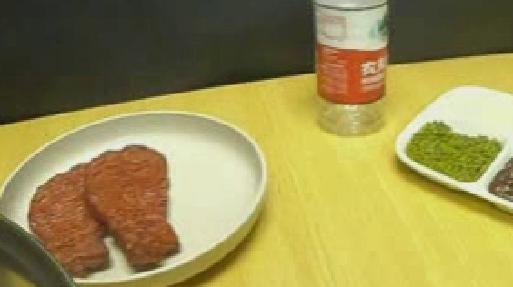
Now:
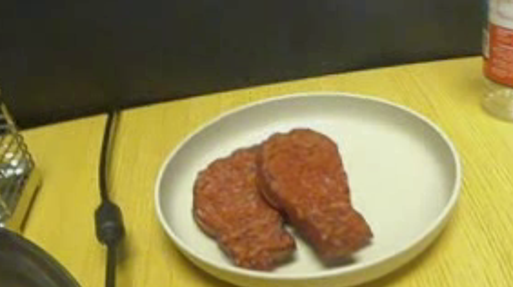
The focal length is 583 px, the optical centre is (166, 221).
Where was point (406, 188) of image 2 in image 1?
[219, 200]
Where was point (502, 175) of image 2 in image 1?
[317, 187]
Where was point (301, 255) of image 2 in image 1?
[115, 262]
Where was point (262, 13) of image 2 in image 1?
[113, 35]
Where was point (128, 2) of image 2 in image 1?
out of view
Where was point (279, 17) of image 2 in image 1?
[129, 38]
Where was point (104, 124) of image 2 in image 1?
out of view
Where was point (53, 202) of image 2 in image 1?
out of view
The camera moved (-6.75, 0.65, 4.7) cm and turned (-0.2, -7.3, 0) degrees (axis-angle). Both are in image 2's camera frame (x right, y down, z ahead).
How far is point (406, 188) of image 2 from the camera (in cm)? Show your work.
Match in image 1: (219, 200)
Lens distortion: too large to triangulate
Depth by eye ≈ 37.1 cm
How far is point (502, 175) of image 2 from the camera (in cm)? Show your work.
Match in image 1: (317, 187)
Lens distortion: too large to triangulate
Depth by eye ≈ 36.1 cm
